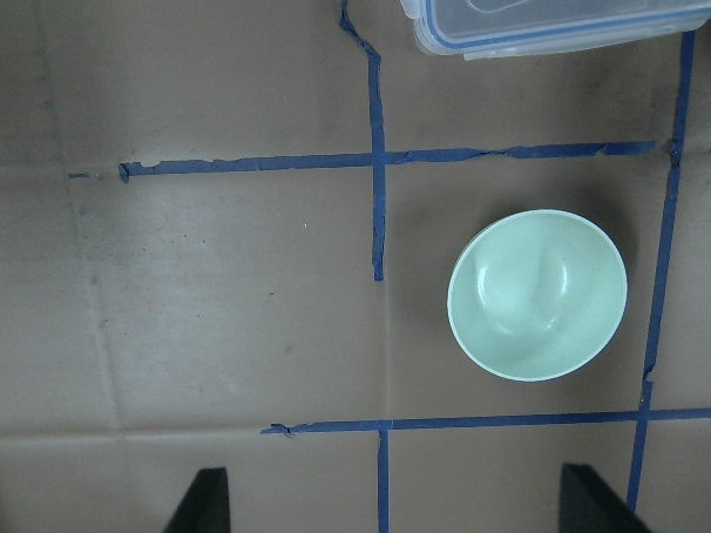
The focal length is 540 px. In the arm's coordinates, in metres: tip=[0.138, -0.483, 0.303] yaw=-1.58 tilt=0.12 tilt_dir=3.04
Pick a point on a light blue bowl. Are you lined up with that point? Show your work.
Light blue bowl: pixel (537, 292)
Where the gripper would land: (370, 272)
Error right in the picture ≈ 0.141 m
Error up in the picture ≈ -0.018 m
Picture right, in the arm's axes = (cos(yaw), sin(yaw)) = (cos(-1.58), sin(-1.58)) = (-0.009, -1.000)
Picture up, in the arm's axes = (-sin(yaw), cos(yaw)) = (1.000, -0.009)
Move = error right * picture right + error up * picture up = 0.141 * (-0.009, -1.000) + (-0.018) * (1.000, -0.009) = (-0.019, -0.141) m
New position = tip + move = (0.138, -0.483) + (-0.019, -0.141) = (0.119, -0.624) m
Length of the move = sqrt((-0.019)^2 + (-0.141)^2) = 0.142 m
Lined up (within 0.02 m)? 0.142 >= 0.02, so no
